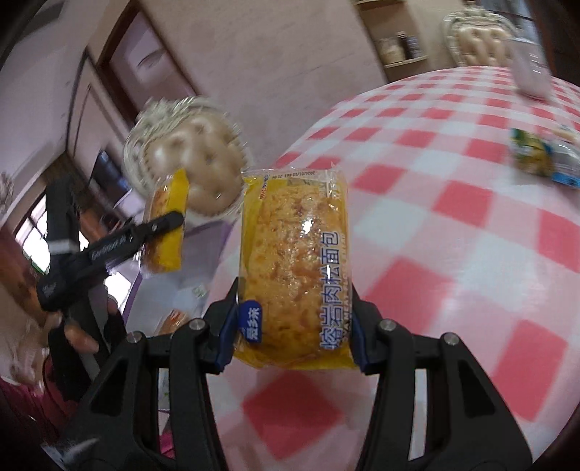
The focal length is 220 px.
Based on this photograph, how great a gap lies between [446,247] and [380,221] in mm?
66

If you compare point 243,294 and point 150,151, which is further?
point 150,151

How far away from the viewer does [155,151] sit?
0.593 metres

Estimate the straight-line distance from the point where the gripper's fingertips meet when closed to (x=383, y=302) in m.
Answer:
0.062

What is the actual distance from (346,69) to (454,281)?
1018 millimetres

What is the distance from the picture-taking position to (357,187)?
9.49 inches

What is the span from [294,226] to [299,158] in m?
0.304

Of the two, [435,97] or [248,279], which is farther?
[435,97]

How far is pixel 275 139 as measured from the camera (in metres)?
1.188

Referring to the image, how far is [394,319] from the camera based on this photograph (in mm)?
122

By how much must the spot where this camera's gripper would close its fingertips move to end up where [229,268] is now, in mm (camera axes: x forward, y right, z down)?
(109, -72, 10)

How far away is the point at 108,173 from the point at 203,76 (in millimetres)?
1847

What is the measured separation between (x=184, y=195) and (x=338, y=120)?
0.376m

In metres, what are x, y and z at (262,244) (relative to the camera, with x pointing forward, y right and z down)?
(0.100, -0.014, 0.008)

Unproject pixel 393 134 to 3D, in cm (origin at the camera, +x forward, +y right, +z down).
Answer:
(29.6, 15.5, -14.1)

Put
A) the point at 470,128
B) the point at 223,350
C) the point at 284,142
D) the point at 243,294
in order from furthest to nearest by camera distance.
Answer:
1. the point at 284,142
2. the point at 470,128
3. the point at 243,294
4. the point at 223,350

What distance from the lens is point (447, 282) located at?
0.118 metres

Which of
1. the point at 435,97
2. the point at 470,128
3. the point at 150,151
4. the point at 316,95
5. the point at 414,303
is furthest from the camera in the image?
the point at 316,95

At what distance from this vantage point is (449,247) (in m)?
0.135

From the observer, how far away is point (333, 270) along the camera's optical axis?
92 millimetres

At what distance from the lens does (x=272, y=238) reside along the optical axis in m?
0.100

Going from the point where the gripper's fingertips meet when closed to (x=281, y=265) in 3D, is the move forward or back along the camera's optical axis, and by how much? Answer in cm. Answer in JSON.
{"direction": "back", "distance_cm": 3.4}

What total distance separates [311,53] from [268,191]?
3.378 feet

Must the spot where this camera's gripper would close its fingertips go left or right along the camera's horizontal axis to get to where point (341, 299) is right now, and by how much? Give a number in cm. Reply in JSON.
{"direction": "right", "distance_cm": 1.9}

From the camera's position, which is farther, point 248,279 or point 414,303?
point 414,303

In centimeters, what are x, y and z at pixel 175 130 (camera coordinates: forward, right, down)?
(65.9, -41.6, -34.3)

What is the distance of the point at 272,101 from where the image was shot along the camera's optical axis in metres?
1.025
